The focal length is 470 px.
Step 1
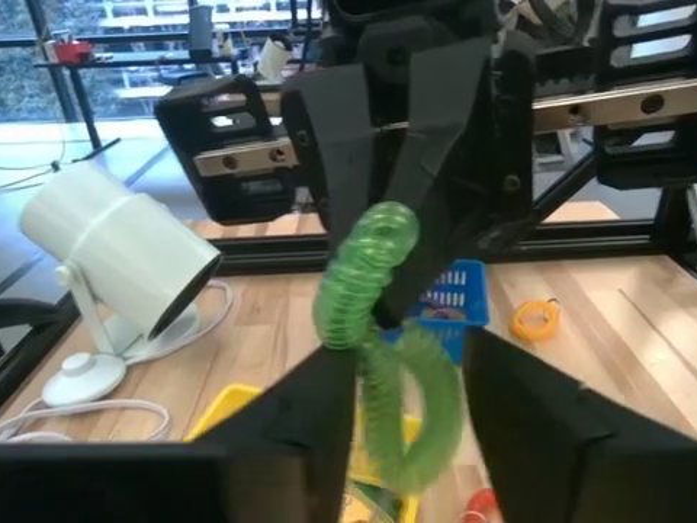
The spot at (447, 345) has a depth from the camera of 418 mm.
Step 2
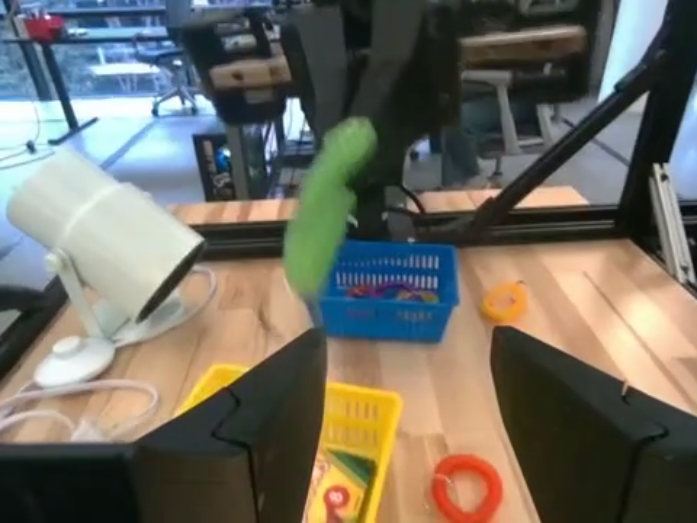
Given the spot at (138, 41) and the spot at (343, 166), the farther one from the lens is the spot at (138, 41).
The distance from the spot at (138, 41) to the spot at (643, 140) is 3796 mm.
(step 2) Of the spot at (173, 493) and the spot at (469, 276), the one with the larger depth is the spot at (469, 276).
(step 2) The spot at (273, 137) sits 2944 mm from the camera.
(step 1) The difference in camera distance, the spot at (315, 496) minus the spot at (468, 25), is -83 mm.
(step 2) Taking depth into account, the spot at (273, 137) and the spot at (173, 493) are 3042 mm apart.
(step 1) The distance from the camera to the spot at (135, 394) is 428 mm.
